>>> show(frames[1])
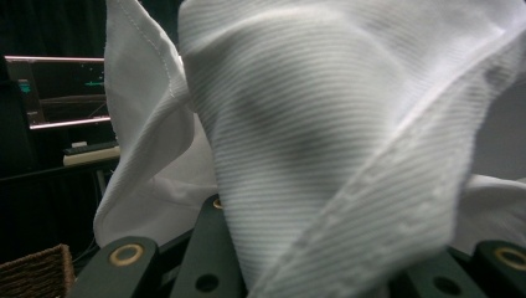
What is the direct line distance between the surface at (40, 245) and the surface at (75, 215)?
0.19 metres.
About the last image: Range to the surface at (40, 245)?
1.29 metres.
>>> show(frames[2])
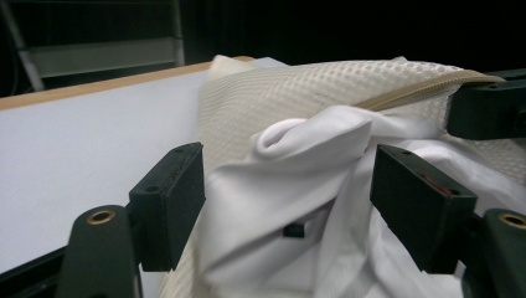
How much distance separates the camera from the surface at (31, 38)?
1.21 metres.
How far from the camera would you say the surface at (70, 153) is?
0.26 metres.
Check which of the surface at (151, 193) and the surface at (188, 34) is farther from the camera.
The surface at (188, 34).
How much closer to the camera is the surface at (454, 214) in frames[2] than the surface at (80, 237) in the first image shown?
1.35 metres.
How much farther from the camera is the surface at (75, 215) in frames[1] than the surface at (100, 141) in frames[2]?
1.13 metres.
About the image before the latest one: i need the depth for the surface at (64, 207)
1.37 metres.
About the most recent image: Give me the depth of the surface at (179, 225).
0.07 metres.
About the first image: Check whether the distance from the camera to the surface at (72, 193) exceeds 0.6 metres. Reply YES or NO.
YES.
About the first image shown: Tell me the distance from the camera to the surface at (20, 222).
1.24 metres.
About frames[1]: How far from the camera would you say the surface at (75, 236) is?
1.40 metres.
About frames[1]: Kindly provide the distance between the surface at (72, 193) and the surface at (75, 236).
0.23 metres.
